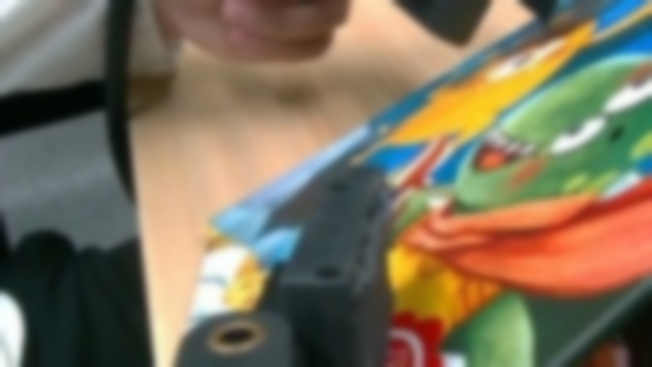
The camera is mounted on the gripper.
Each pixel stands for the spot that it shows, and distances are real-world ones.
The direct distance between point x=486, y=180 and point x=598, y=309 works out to 8 centimeters.
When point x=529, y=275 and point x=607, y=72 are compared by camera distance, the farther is point x=607, y=72.
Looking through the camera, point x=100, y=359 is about 32 centimeters away.
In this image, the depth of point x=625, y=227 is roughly 9 centimeters.
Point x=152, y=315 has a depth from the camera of 25 centimeters.
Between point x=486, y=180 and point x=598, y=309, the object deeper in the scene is point x=486, y=180.
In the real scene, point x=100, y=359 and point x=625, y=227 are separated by 28 centimeters, point to point.
